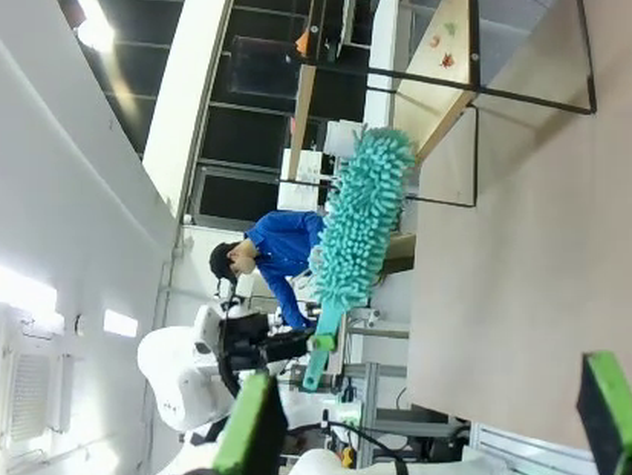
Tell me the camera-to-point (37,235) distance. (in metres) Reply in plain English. The z-distance from the camera to point (37,235) is 2.84 m.
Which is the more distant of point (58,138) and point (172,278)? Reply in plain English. When point (58,138) and point (172,278) are compared by camera distance, the farther is point (172,278).
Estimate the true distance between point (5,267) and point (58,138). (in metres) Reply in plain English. Between point (5,267) and point (58,138), the distance is 0.82 m.
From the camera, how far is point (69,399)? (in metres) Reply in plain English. Along the camera's viewing axis, point (69,399) is 3.37 m out.
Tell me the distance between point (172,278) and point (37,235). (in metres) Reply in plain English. Measured point to point, point (172,278) and point (37,235) are 2.13 m apart.
